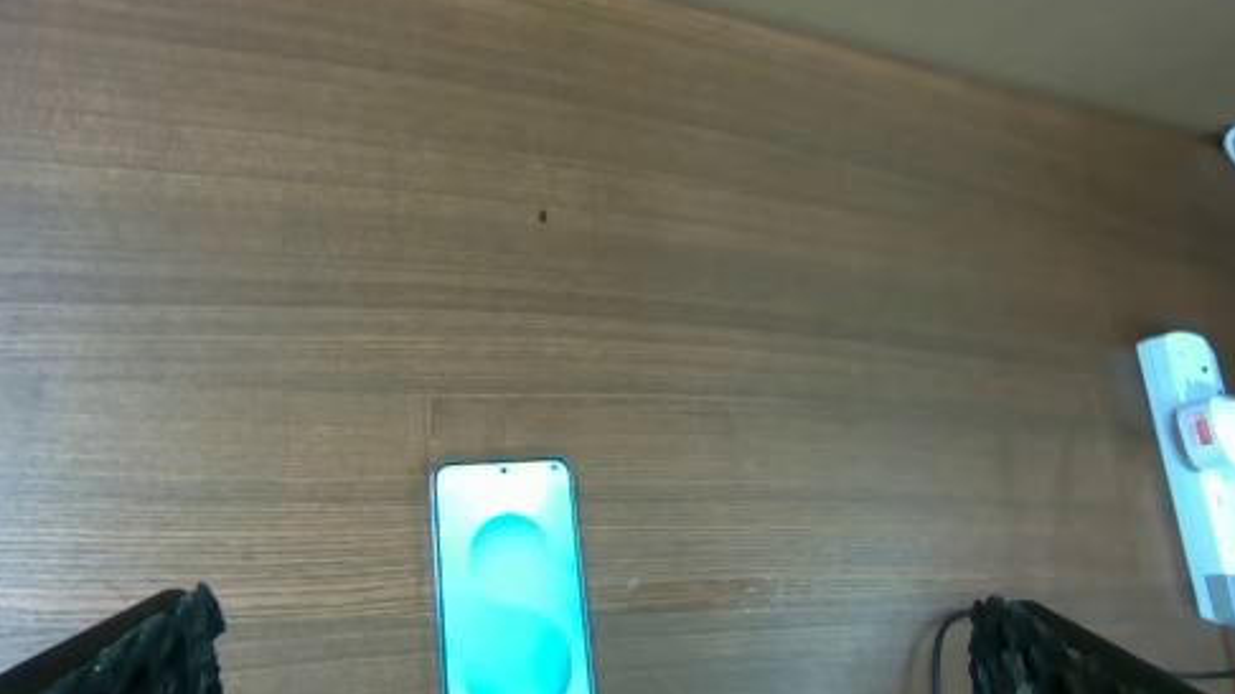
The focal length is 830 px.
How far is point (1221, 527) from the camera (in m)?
0.555
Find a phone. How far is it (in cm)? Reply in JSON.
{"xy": [514, 613], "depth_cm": 37.9}
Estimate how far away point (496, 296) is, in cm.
43.3
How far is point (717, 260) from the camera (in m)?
0.494
